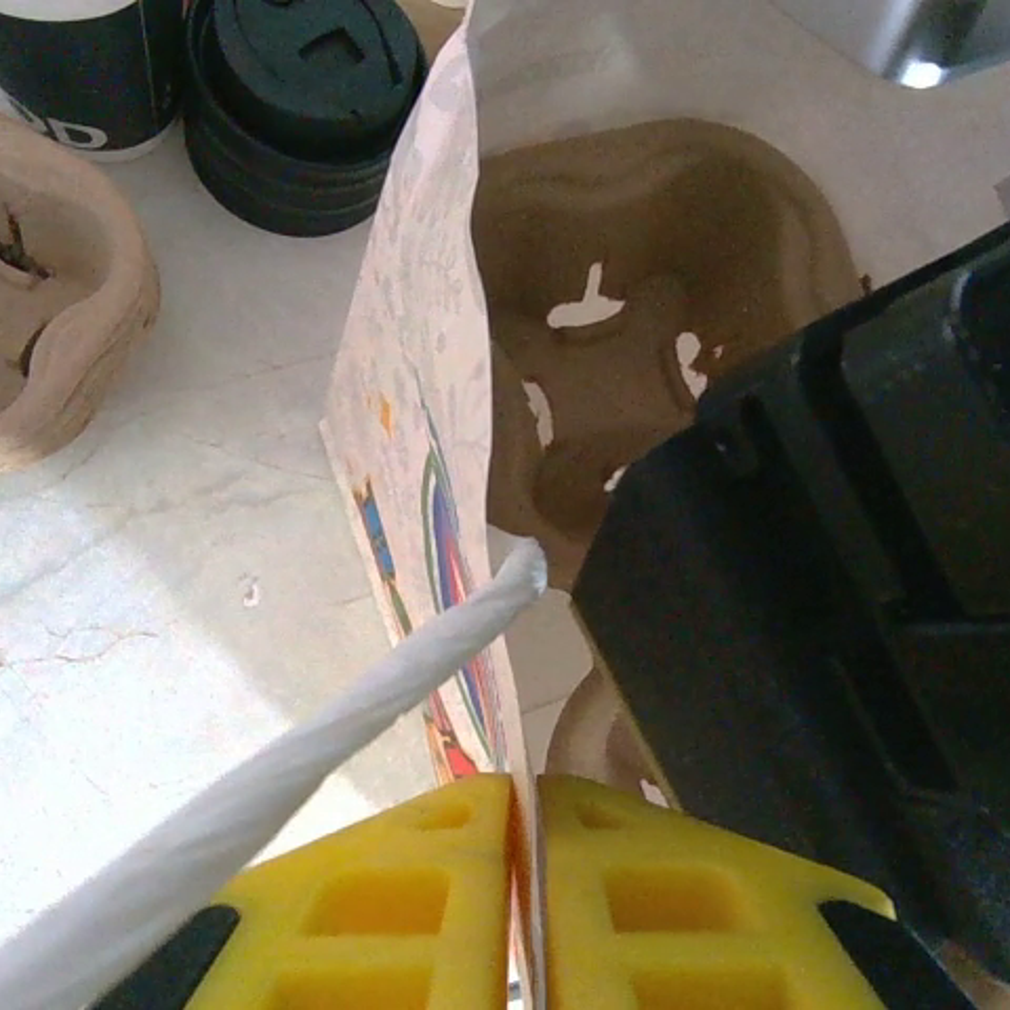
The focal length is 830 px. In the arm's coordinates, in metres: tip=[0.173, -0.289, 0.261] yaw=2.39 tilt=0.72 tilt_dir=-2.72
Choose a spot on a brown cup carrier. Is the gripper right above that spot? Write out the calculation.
Brown cup carrier: pixel (9, 289)
Where the gripper would land: (322, 718)
Offset right in the image ~ -0.116 m
Offset up in the image ~ 0.149 m
Image right, in the arm's axes = (cos(yaw), sin(yaw)) = (cos(2.39), sin(2.39)) = (-0.731, 0.683)
Image up, in the arm's axes = (-sin(yaw), cos(yaw)) = (-0.683, -0.731)
Move = offset right * image right + offset up * image up = -0.116 * (-0.731, 0.683) + 0.149 * (-0.683, -0.731) = (-0.017, -0.188) m
New position = tip + move = (0.173, -0.289) + (-0.017, -0.188) = (0.156, -0.477) m
Distance to move = sqrt((-0.017)**2 + (-0.188)**2) = 0.189 m
Lined up (within 0.02 m)? 0.189 >= 0.02, so no
